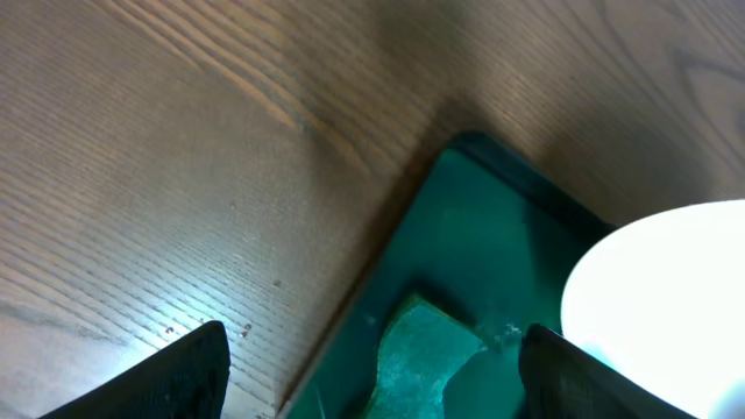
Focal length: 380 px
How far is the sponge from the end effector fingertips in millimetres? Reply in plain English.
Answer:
Close to 186 millimeters.
